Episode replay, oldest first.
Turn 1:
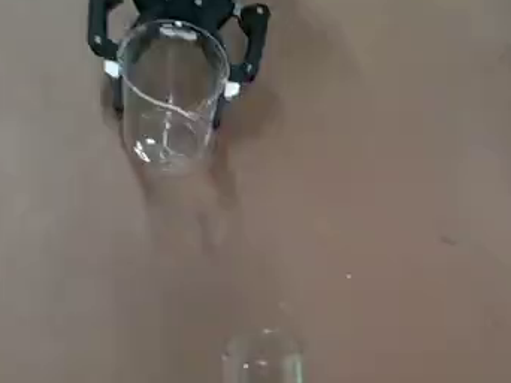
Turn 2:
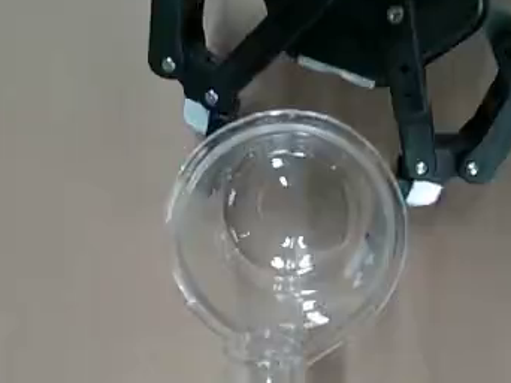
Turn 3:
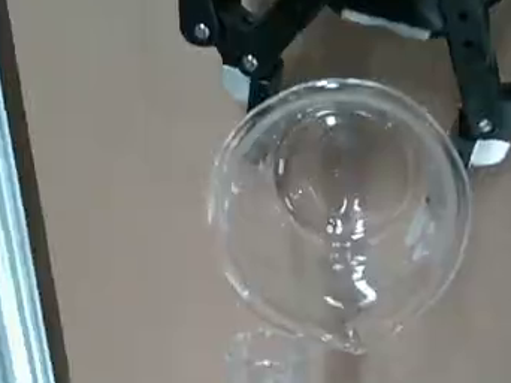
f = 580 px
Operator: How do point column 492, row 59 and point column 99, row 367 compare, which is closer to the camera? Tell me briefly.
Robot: Looks like point column 492, row 59.
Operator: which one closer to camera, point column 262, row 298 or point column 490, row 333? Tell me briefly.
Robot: Should be point column 262, row 298.
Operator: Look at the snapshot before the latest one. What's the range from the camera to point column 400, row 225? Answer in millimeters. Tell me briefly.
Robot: Its depth is about 189 mm.
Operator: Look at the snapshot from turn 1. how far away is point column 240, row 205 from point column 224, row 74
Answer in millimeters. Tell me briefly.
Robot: Estimated: 107 mm.
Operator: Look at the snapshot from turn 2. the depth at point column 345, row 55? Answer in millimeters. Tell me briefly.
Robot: It's roughly 207 mm from the lens.
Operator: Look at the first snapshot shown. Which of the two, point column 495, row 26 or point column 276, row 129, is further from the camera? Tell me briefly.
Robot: Farther: point column 495, row 26
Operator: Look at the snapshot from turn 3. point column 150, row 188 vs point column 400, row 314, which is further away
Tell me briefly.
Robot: Point column 150, row 188, I'd say.
